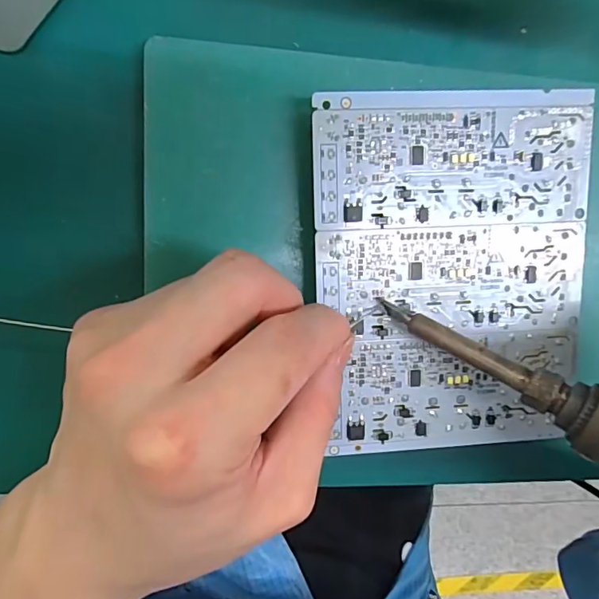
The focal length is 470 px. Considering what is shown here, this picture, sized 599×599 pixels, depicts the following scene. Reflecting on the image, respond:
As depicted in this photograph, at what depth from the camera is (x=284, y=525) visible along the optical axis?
140mm

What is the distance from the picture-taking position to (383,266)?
178 mm

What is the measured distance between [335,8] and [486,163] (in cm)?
8.3

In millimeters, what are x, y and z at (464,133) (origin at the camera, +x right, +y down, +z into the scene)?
(60, -61, 173)

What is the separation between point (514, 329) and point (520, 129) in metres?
0.07

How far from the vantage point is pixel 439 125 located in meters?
0.17

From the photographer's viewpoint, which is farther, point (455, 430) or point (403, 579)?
point (403, 579)

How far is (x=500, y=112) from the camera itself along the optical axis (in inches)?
6.79

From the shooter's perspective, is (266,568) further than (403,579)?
No

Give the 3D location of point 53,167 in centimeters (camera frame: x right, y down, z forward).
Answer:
(-9.5, -5.1, 18.0)

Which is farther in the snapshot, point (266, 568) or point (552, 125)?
point (266, 568)

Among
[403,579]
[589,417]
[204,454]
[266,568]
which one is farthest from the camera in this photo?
[403,579]

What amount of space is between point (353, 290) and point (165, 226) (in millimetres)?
74

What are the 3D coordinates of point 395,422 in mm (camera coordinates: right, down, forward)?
(38, 49, 189)

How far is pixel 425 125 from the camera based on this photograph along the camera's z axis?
0.560 ft

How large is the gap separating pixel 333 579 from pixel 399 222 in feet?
0.98

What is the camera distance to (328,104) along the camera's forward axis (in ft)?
0.54

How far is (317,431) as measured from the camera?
0.15m

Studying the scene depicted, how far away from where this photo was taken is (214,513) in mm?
121

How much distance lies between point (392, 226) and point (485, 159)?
0.04 meters

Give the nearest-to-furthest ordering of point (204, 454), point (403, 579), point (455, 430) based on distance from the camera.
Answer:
point (204, 454)
point (455, 430)
point (403, 579)

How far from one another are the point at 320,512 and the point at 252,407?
0.28 metres

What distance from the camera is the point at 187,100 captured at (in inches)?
6.68
